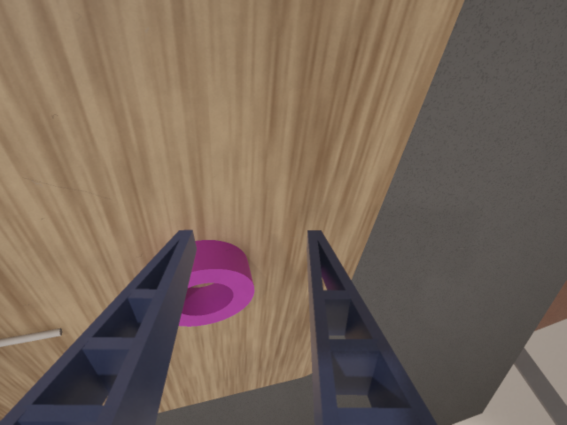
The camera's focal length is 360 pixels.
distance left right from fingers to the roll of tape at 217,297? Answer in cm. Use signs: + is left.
3.1

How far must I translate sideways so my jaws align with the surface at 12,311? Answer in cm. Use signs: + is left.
13.4

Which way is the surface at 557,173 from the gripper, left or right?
right

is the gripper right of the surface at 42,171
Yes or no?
yes

